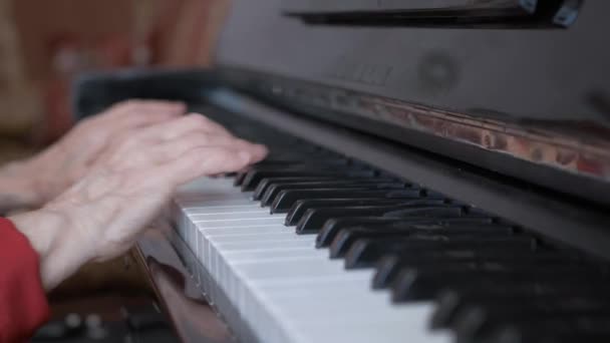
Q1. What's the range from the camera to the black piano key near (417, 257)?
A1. 41.1 cm

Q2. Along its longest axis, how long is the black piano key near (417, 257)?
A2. 8.5 cm

